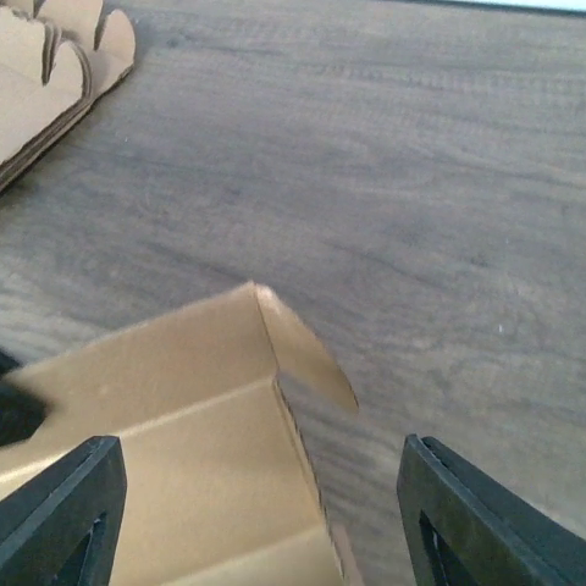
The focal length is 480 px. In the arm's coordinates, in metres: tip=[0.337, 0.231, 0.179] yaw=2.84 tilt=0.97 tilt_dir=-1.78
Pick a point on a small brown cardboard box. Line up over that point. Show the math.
Small brown cardboard box: at (225, 509)
Spot straight below the gripper: (303, 521)
Error right in the picture ≈ -0.033 m
Error up in the picture ≈ 0.004 m
Picture right, in the arm's axes = (cos(yaw), sin(yaw)) = (cos(2.84), sin(2.84)) = (-0.955, 0.297)
Picture up, in the arm's axes = (-sin(yaw), cos(yaw)) = (-0.297, -0.955)
Move = error right × picture right + error up × picture up = -0.033 × (-0.955, 0.297) + 0.004 × (-0.297, -0.955) = (0.030, -0.014) m
Goal = tip + move = (0.337, 0.231) + (0.030, -0.014) = (0.367, 0.217) m
Length of the move = √(0.030² + (-0.014)²) = 0.033 m
Lined up to begin with (within 0.02 m)? 0.033 ≥ 0.02, so no
